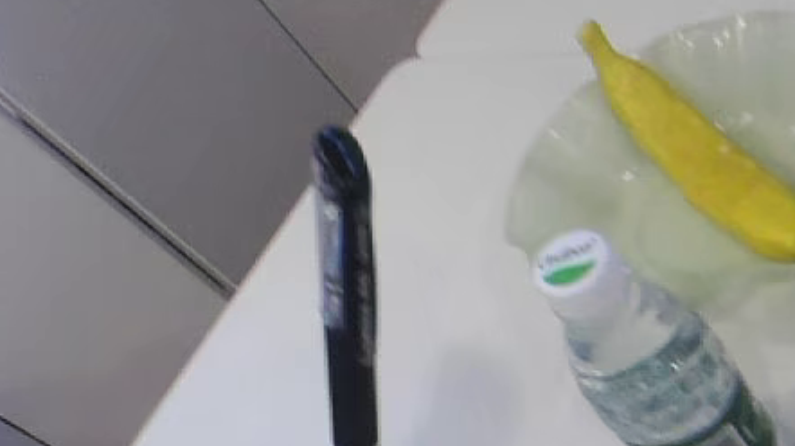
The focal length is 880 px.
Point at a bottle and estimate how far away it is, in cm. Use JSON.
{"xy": [657, 374], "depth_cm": 36.6}
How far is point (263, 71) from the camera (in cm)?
146.6
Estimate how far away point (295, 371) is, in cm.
73.4
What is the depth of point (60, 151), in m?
1.262
